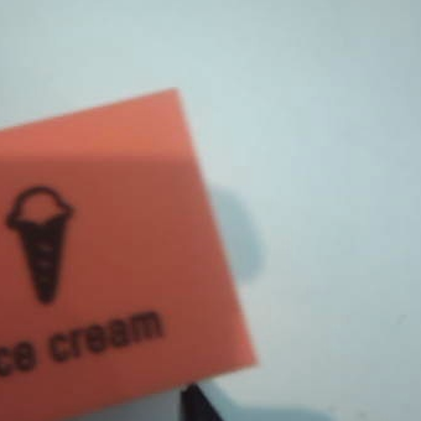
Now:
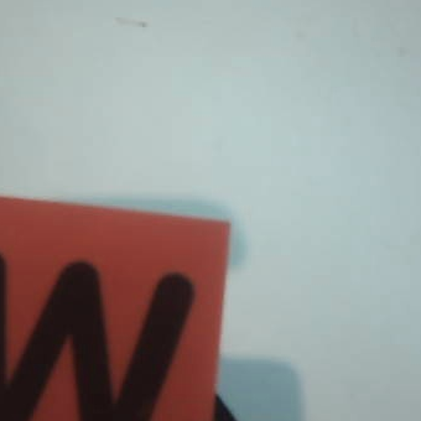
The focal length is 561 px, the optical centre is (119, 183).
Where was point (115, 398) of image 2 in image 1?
moved
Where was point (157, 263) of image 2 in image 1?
moved
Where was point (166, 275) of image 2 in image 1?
moved
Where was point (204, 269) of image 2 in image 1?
moved
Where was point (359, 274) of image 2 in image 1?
out of view
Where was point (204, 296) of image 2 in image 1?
moved
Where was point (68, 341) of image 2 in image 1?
moved
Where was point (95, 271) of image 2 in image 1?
moved
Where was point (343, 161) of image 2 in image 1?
out of view
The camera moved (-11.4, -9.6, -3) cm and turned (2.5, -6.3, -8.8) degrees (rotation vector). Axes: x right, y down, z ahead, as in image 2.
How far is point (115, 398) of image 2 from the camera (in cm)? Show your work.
In image 1: it moved, so can't triangulate
Estimated depth ~ 8.6 cm
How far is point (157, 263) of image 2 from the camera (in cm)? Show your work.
In image 1: it moved, so can't triangulate
Estimated depth ~ 9.1 cm
